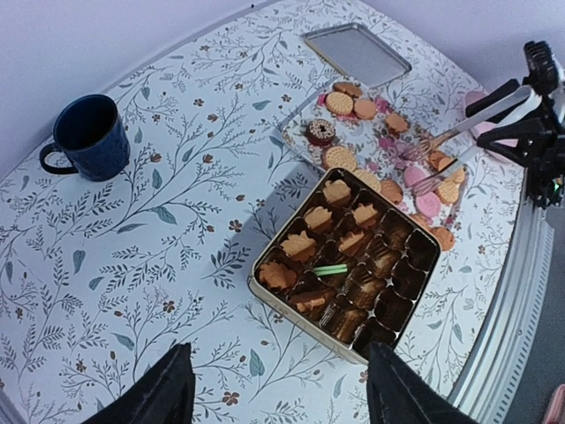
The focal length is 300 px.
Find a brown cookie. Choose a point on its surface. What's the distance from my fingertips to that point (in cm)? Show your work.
Where the fingertips would meet: pixel (281, 360), depth ≈ 9.4 cm
Brown cookie: pixel (391, 190), depth ≈ 42.2 cm
Ahead = object depth − fingertip depth = 42.2 − 9.4 = 32.8 cm
Right of the fingertips ≈ 16.3 cm
Down from the fingertips ≈ -7.7 cm
Distance = √(ahead² + right² + down²) = √(32.8² + 16.3² + (-7.7)²) = 37.4 cm
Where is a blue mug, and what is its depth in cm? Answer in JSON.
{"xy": [89, 132], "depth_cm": 35.0}
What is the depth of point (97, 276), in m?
0.314
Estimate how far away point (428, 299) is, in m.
0.373
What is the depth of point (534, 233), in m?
0.462
